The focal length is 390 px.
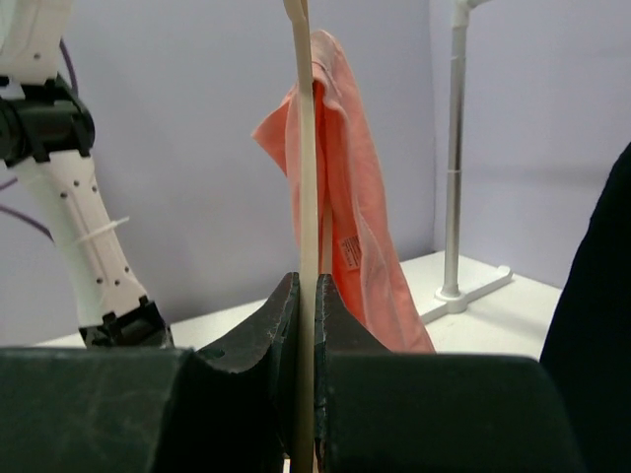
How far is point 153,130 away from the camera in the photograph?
0.706 meters

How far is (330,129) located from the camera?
7.21 inches

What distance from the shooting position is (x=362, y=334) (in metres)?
0.086

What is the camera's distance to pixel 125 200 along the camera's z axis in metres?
0.709

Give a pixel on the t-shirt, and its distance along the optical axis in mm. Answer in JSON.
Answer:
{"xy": [346, 187], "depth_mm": 187}

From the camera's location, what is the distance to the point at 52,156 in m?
0.405

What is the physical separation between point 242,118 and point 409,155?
437mm

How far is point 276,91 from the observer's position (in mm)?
795

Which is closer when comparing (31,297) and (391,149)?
(31,297)

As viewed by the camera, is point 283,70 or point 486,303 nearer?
point 486,303

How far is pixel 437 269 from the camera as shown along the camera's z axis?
35.46 inches

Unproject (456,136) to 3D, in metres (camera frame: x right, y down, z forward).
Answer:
(0.214, -0.157, 0.621)

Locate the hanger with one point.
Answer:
(306, 148)

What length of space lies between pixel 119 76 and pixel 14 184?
0.816ft

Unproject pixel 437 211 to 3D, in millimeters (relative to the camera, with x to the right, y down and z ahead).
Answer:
(306, -61, 1046)

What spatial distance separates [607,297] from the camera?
23.3cm

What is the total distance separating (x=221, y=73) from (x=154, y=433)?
0.801m

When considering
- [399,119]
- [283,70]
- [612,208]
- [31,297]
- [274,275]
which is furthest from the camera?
[399,119]

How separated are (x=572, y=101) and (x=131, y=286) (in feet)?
2.513
